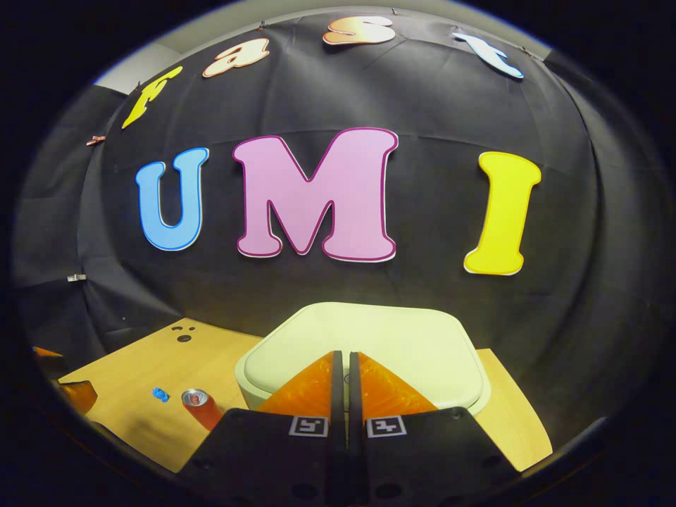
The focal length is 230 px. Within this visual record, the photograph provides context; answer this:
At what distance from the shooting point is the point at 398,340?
208 mm

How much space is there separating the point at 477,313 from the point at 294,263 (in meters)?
0.445

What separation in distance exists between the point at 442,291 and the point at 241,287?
48.5 centimetres

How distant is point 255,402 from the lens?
128 millimetres

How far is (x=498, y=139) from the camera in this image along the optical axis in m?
0.313

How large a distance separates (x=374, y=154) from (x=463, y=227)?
0.759ft

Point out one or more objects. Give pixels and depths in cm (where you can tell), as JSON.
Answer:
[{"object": "small blue crumpled paper", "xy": [160, 394]}, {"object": "pop can", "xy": [198, 403], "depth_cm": 23.6}, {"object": "wooden desk", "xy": [126, 380]}, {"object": "pale green garbage bin", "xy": [362, 345]}]

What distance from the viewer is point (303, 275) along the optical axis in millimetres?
489

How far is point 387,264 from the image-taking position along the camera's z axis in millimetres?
445

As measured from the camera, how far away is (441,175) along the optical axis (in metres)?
0.369

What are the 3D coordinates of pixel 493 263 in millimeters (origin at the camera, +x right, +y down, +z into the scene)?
(328, 22, 400)

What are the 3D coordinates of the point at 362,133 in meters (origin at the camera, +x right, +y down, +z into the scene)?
(0.045, -0.255, 0.368)

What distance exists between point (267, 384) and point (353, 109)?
0.488 metres

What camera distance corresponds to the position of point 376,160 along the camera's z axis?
38.0 centimetres

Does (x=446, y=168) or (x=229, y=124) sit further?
(x=229, y=124)

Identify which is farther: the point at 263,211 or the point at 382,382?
the point at 263,211

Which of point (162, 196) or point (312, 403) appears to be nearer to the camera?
point (312, 403)

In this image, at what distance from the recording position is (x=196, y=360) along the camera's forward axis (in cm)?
48.0
